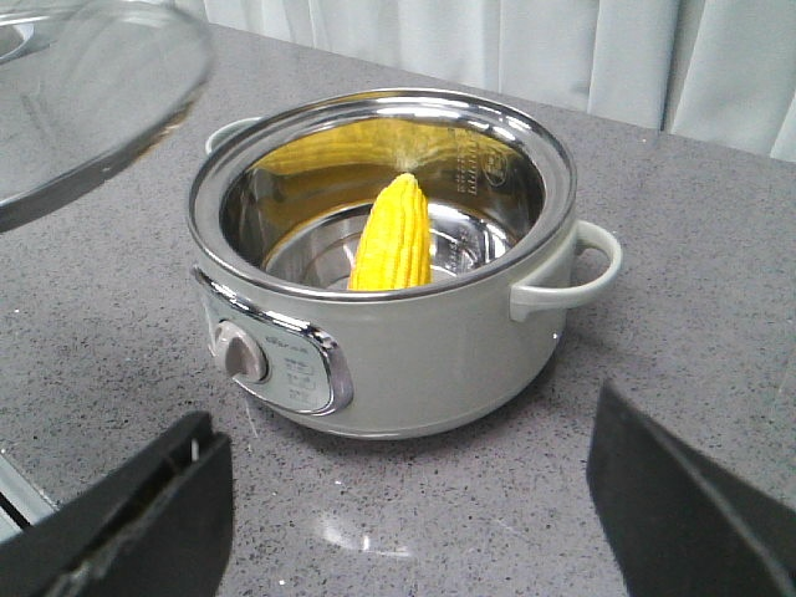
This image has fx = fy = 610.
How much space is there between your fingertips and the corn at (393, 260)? Estimated at 26.7 centimeters.
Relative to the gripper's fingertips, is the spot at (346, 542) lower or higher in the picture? In the picture, the spot at (346, 542) appears lower than the gripper's fingertips.
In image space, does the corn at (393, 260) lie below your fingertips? No.
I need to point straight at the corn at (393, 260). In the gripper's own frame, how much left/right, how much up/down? It's 0.5 centimeters to the left and 4.9 centimeters down.
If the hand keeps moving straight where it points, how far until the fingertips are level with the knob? Roughly 20.5 centimeters ahead of the tips.
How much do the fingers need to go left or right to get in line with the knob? About 9.0 centimeters to the left.
